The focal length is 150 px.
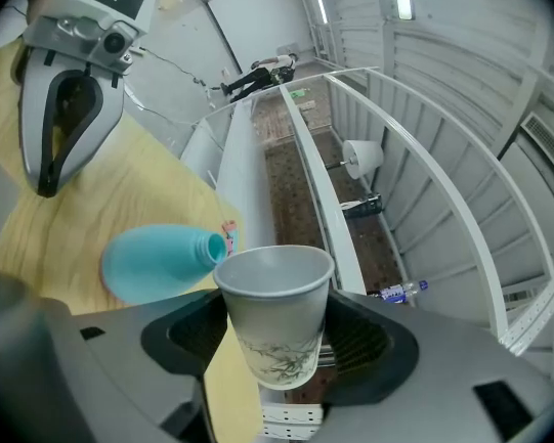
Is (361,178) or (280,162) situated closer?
(361,178)

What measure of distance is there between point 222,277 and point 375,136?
1007 mm

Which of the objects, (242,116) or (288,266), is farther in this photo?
(242,116)

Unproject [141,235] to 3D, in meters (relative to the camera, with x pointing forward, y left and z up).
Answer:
(0.104, 0.111, -0.013)

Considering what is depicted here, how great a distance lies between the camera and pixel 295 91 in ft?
3.643

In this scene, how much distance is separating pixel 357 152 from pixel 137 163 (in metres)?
0.818

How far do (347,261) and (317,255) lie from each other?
1.034 ft

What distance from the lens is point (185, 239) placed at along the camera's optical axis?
0.334 ft

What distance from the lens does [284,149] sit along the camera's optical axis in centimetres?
165.6

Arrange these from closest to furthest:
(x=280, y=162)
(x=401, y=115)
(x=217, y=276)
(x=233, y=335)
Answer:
1. (x=217, y=276)
2. (x=233, y=335)
3. (x=401, y=115)
4. (x=280, y=162)

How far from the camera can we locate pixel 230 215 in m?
0.411

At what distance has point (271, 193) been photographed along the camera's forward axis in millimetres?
1413

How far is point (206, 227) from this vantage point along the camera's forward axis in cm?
30.6

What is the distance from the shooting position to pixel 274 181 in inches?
57.86

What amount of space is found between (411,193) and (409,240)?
10.73 inches

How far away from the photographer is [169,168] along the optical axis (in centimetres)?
23.5

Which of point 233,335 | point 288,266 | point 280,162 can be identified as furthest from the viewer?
point 280,162

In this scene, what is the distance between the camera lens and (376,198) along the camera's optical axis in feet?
1.690

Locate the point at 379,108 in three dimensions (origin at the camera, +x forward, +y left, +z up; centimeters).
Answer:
(59.3, -52.6, 57.0)

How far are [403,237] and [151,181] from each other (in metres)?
1.090

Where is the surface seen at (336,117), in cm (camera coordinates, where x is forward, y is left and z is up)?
(125.0, -57.1, 99.6)

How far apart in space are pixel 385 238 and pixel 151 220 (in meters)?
1.193

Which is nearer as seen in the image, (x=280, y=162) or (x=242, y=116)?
(x=242, y=116)
